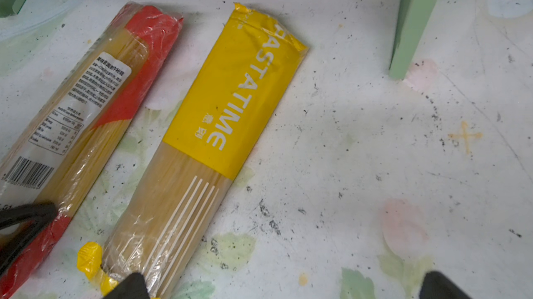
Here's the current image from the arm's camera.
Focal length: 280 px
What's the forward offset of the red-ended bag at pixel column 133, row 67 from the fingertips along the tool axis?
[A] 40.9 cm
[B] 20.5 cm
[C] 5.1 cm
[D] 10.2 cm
[B] 20.5 cm
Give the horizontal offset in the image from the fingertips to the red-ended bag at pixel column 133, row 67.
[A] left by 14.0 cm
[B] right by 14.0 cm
[A] left by 14.0 cm
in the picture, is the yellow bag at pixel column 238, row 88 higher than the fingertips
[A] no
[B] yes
[B] yes
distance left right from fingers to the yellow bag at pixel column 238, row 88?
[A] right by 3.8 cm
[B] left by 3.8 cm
[B] left by 3.8 cm
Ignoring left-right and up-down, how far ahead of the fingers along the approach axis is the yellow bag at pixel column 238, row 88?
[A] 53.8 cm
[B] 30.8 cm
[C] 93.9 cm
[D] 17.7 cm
[D] 17.7 cm
